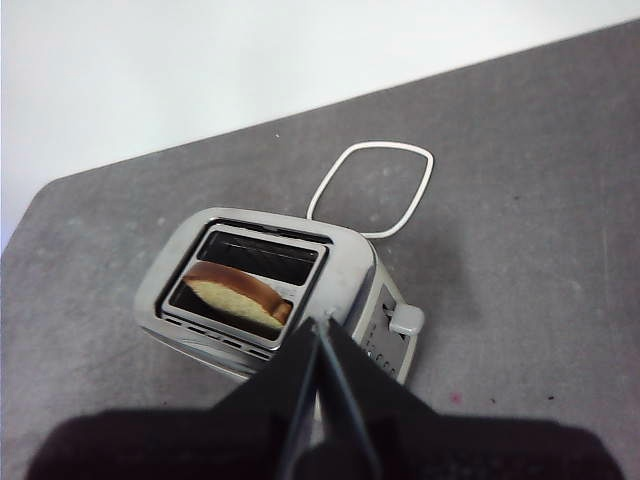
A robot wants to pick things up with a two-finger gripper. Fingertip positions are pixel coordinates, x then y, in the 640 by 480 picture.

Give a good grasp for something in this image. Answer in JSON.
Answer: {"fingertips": [[224, 312], [247, 270]]}

